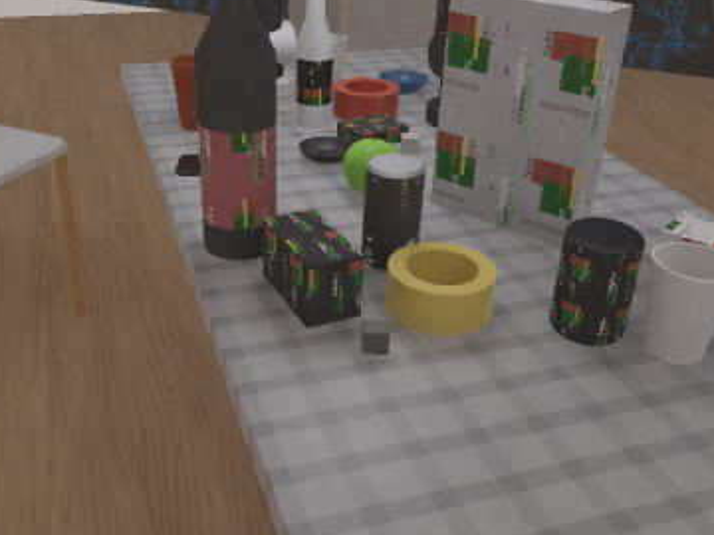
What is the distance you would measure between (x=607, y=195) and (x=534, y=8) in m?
0.34

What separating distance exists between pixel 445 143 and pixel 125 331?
117.6cm

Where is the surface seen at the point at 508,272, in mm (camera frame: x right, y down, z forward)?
(174, 5, 928)

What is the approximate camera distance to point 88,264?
2223 mm

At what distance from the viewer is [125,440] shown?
1607 millimetres

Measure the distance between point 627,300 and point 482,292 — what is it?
0.451ft

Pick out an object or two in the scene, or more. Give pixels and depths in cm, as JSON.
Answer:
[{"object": "can", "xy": [595, 280], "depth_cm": 76.6}, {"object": "bottle", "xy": [314, 64], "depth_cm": 127.7}]

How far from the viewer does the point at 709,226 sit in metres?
0.87

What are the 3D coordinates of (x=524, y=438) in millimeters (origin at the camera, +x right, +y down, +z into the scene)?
(140, 143, 678)

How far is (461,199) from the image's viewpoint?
1055 millimetres

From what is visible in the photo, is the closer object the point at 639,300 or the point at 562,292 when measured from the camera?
the point at 562,292

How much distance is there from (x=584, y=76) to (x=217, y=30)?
1.327 feet

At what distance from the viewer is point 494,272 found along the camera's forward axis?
2.715ft

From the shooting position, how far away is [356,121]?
129.2cm

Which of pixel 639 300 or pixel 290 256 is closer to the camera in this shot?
pixel 290 256

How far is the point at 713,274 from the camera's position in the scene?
0.79 meters

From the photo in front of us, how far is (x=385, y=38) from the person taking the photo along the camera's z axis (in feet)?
8.36
